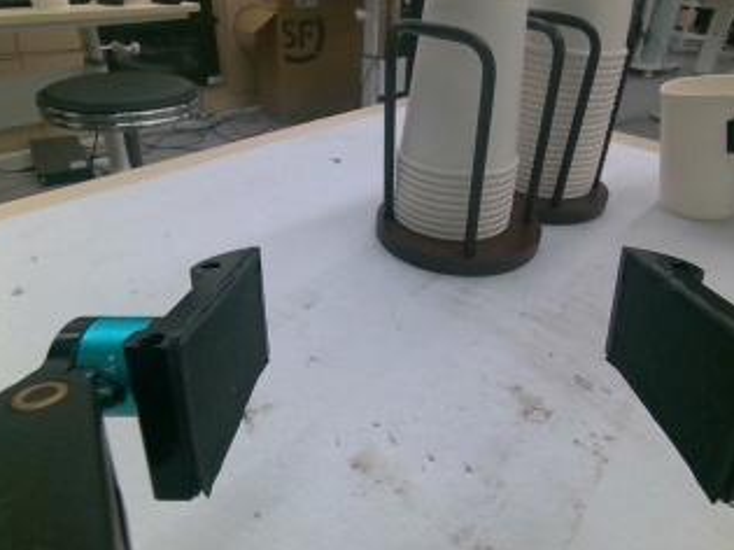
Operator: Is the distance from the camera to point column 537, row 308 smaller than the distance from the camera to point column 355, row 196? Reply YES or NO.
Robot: YES
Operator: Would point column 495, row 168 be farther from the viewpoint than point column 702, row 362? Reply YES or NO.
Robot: YES
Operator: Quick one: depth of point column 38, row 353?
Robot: 232 millimetres
